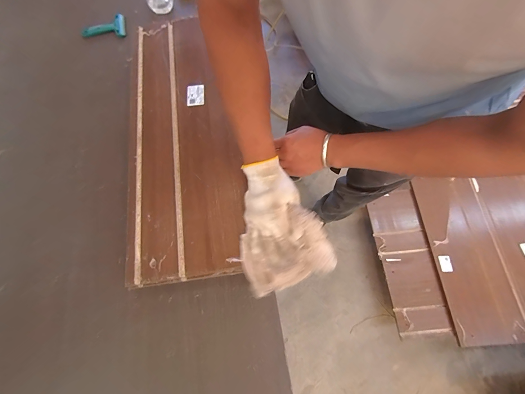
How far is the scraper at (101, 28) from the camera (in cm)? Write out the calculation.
Edge pixels: (81, 32), (126, 31)
True size: about 14.8 cm
Size in the image = sqrt((126 - 81)^2 + (32 - 31)^2) = 45 px
Focal length: about 260 px
Distance = focal length * true size / size in the image = 260 * 14.8 / 45 = 85.5 cm
